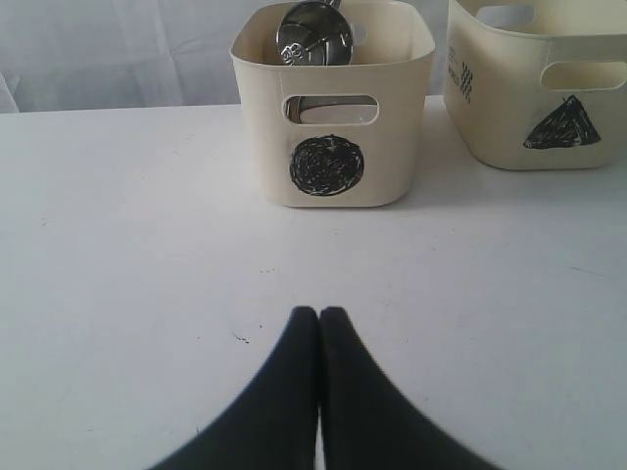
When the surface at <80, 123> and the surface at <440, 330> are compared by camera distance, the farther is the surface at <80, 123>.
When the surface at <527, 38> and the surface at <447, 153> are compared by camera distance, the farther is the surface at <447, 153>.
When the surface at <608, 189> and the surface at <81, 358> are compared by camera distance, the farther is the surface at <608, 189>.
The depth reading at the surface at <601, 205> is 458 millimeters.
